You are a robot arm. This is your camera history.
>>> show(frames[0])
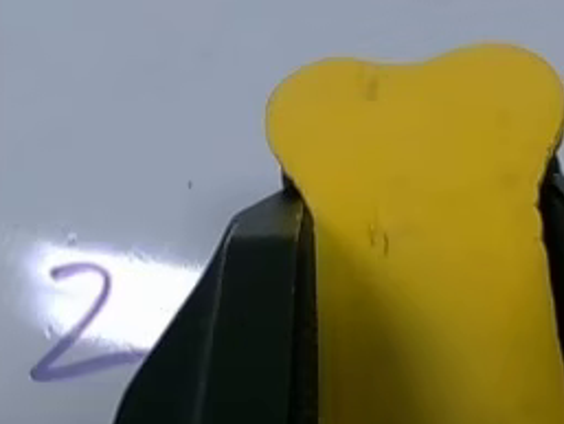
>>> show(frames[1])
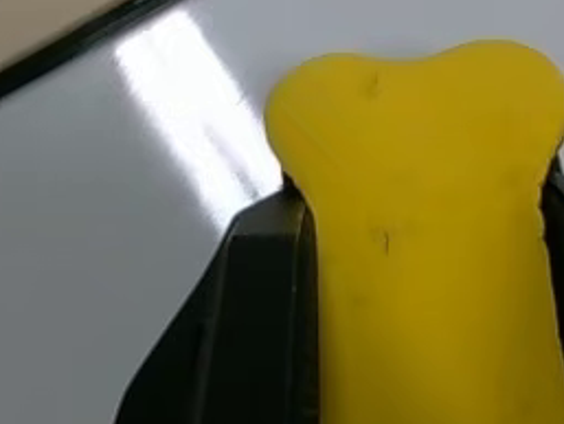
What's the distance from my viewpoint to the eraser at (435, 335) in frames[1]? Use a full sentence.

The distance from the camera to the eraser at (435, 335) in frames[1] is 87 mm.

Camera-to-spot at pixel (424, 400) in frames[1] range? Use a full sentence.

The estimated depth of the spot at pixel (424, 400) in frames[1] from the camera is 84 mm.

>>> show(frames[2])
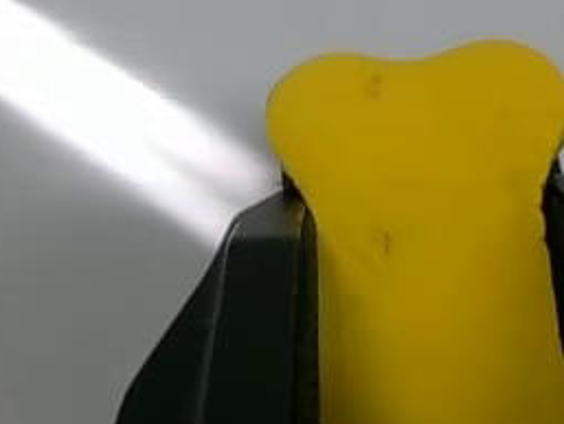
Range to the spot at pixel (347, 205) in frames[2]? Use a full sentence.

The distance between the lens and the spot at pixel (347, 205) in frames[2] is 93 mm.

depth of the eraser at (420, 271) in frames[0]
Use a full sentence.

Seen from the camera, the eraser at (420, 271) in frames[0] lies at a depth of 92 mm.

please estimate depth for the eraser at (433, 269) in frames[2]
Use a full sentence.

Measured from the camera, the eraser at (433, 269) in frames[2] is 89 mm away.

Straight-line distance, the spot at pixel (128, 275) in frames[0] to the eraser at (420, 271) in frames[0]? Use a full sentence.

The direct distance between the spot at pixel (128, 275) in frames[0] and the eraser at (420, 271) in frames[0] works out to 77 mm.

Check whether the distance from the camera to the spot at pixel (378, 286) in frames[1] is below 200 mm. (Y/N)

Y.

